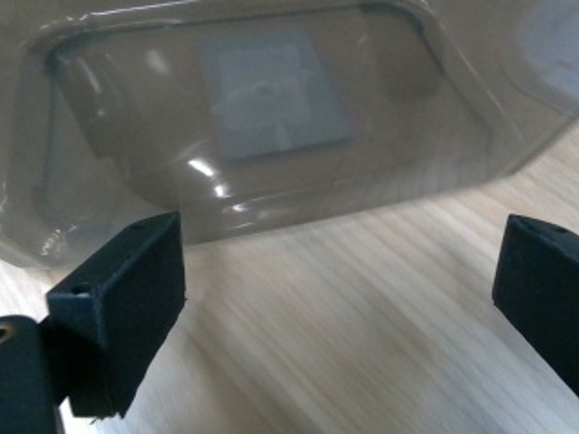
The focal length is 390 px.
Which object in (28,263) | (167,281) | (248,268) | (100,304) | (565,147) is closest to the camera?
(100,304)

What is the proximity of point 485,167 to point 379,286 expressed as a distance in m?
0.07

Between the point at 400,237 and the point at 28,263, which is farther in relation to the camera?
the point at 400,237

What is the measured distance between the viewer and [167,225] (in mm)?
83

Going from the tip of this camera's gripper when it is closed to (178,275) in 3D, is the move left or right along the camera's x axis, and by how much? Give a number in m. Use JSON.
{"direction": "left", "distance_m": 0.036}

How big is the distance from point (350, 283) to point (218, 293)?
4.1 cm

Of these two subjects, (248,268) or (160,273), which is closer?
(160,273)

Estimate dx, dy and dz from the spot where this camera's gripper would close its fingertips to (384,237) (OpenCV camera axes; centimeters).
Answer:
(2.1, 0.1, 2.1)

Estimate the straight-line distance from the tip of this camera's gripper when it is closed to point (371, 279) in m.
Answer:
0.02

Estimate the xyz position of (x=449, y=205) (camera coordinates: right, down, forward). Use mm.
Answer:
(58, -4, 141)

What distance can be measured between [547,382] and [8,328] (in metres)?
0.13

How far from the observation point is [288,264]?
126 mm

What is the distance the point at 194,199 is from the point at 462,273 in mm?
91

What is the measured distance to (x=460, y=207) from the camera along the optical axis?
0.462ft

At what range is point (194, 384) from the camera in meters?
0.11

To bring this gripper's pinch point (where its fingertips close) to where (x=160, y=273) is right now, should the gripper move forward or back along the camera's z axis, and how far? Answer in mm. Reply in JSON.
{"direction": "back", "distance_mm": 33}

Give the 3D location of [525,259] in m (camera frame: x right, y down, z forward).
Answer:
(0.049, 0.009, 0.080)

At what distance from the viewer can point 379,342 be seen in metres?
0.12

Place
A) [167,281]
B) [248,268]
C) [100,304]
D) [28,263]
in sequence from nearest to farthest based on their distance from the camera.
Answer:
[100,304]
[167,281]
[28,263]
[248,268]

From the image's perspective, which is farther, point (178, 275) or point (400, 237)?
point (400, 237)

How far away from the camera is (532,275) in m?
0.08

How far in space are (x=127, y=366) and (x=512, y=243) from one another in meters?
0.08

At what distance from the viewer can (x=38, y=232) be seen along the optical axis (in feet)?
0.37

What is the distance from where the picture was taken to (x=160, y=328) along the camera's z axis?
3.14 inches

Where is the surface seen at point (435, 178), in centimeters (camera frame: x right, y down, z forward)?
(5.5, -1.5, 14.7)

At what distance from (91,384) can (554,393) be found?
120 millimetres

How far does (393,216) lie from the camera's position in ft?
0.45
